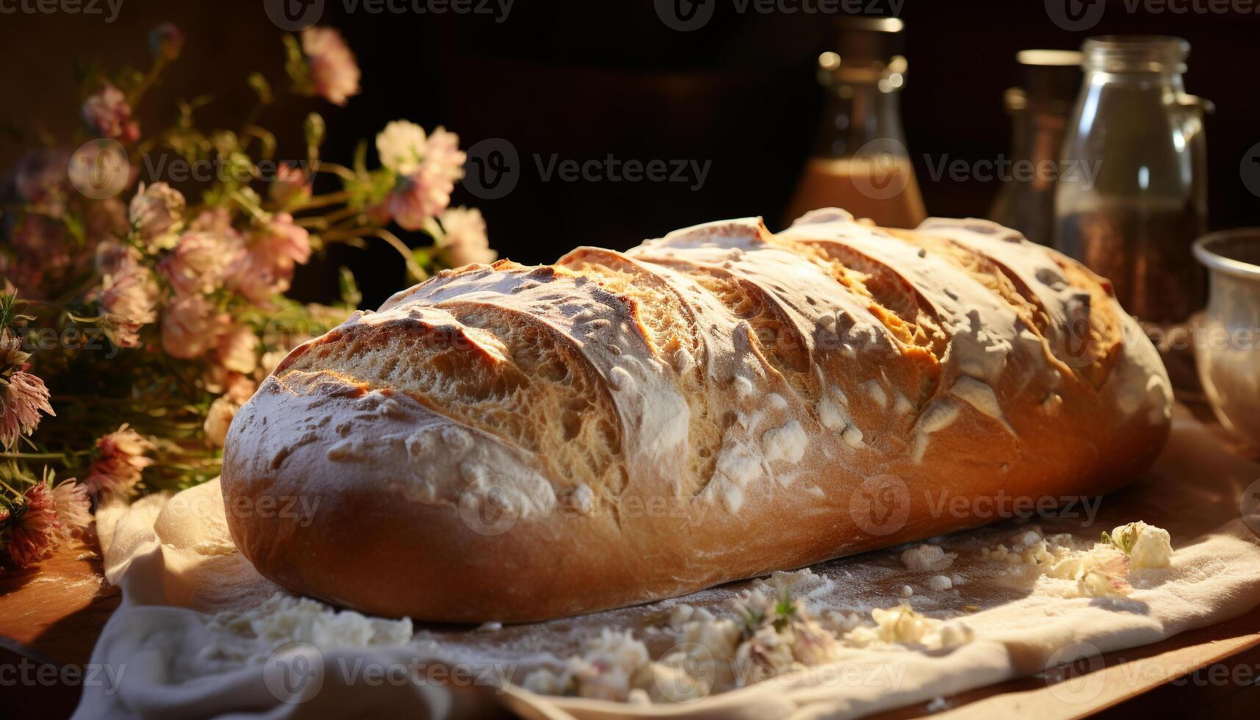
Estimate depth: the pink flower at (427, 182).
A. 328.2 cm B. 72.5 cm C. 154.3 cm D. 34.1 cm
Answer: B
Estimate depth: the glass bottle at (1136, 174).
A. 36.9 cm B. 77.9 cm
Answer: B
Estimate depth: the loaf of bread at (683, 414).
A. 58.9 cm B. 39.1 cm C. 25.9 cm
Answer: A
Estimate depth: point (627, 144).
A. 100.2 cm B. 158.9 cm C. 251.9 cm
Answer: A
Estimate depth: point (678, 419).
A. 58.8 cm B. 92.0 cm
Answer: A
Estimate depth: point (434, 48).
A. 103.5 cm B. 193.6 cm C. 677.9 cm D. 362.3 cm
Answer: A
